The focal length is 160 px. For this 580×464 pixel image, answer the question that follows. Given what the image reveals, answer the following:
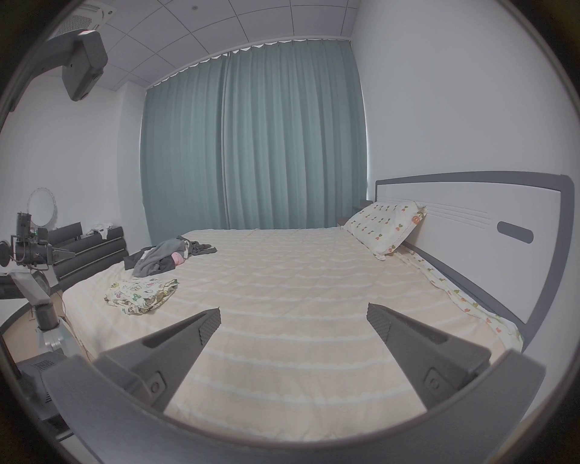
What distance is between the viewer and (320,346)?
32.1 centimetres

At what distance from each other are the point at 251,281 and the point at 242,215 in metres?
1.38

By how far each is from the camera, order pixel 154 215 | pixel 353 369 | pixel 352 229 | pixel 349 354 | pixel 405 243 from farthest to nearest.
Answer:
1. pixel 154 215
2. pixel 352 229
3. pixel 405 243
4. pixel 349 354
5. pixel 353 369

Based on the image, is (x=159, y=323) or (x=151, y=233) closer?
(x=159, y=323)

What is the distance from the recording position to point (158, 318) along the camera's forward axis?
1.216 ft

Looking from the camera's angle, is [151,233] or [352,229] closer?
[352,229]

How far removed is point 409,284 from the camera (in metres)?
0.50

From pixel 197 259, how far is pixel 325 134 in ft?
5.67

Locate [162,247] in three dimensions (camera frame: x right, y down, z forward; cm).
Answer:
(-75.7, 9.1, 77.0)

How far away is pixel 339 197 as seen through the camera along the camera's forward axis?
1.76 m

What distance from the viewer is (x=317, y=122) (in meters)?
1.50

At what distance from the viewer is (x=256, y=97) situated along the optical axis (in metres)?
1.49

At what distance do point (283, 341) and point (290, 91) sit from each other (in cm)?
219.0

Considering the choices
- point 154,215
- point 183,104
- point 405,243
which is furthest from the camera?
point 154,215

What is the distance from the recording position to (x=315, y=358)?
289 millimetres

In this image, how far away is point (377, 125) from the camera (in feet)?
3.85

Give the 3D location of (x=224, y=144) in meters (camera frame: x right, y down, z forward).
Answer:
(-0.784, -1.059, 1.651)

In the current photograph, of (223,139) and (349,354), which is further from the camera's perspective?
(223,139)

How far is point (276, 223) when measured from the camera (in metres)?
1.85

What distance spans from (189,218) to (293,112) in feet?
6.25

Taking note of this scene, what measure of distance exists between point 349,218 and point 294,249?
1.11 m

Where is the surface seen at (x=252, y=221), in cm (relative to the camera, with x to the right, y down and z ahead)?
(-45.7, -12.9, 187.0)

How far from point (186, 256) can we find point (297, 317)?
0.79 meters
